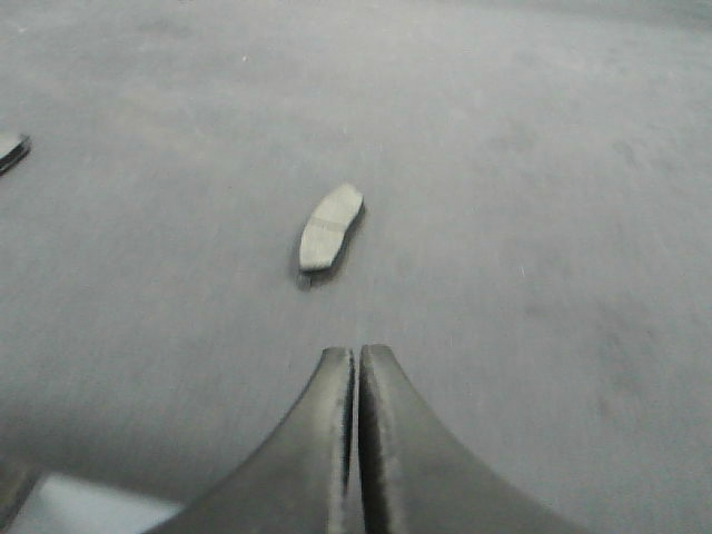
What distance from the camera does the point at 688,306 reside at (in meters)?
0.41

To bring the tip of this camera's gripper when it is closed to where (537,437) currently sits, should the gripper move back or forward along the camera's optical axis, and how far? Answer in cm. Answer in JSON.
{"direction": "forward", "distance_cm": 17.2}

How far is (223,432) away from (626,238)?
0.36 m

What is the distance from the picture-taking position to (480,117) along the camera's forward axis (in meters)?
0.58

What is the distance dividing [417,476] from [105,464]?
0.31 meters

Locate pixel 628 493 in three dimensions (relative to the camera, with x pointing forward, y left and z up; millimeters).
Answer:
(317, -155, -139)

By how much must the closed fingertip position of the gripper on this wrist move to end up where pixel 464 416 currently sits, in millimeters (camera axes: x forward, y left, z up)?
(182, -59, -61)

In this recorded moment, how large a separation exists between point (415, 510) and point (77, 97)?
2.040 ft

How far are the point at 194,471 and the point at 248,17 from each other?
0.60 meters

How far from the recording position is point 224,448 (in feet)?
0.92

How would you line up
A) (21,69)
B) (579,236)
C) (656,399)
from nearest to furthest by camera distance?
(656,399)
(579,236)
(21,69)

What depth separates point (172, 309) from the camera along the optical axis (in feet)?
1.29

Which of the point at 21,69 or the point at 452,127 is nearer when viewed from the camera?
the point at 452,127

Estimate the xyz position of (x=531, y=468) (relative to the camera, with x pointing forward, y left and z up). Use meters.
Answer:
(0.280, -0.088, -0.111)

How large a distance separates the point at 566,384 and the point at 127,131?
1.480 feet

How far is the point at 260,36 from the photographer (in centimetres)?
69.0

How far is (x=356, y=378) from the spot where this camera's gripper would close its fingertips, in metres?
0.03

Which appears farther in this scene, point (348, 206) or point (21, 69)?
point (21, 69)

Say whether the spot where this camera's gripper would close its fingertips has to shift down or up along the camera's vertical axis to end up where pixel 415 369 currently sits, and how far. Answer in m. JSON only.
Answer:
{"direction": "down", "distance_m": 0.041}

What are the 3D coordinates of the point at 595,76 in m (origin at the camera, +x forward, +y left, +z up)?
(0.654, -0.282, 0.205)

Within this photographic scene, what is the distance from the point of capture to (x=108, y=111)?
559mm

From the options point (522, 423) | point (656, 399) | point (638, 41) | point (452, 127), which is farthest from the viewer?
point (638, 41)

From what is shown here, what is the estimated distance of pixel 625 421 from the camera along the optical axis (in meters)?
0.35

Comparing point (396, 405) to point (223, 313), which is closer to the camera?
point (396, 405)

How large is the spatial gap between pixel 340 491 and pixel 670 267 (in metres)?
0.45

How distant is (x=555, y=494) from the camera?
0.27 m

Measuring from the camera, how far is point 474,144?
547 mm
